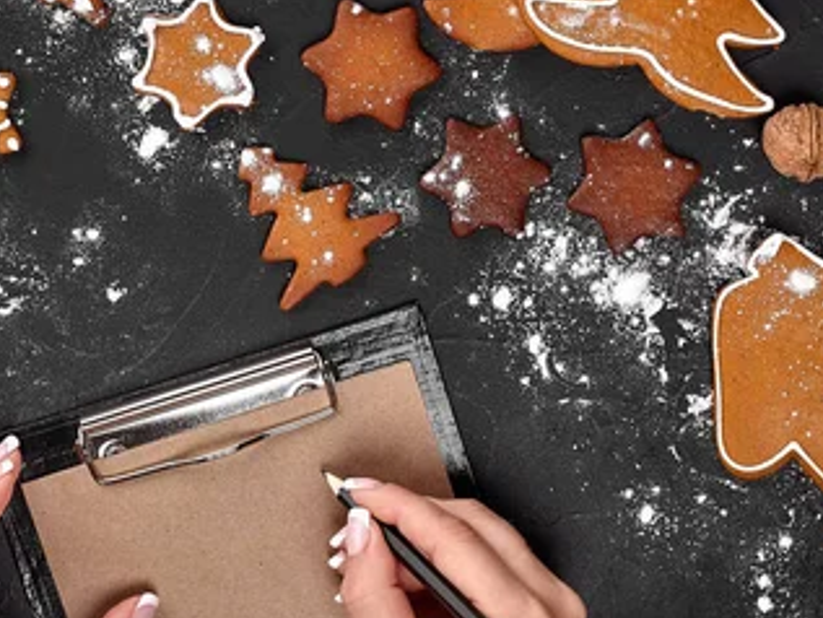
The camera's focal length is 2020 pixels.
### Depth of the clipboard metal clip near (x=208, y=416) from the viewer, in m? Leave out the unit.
0.786

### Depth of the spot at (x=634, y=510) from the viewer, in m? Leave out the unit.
0.798

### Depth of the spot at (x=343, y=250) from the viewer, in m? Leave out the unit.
0.793

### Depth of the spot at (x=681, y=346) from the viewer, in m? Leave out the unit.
0.798

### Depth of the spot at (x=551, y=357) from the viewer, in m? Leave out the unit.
0.798

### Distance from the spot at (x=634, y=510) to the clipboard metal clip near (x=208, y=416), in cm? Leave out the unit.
17.2

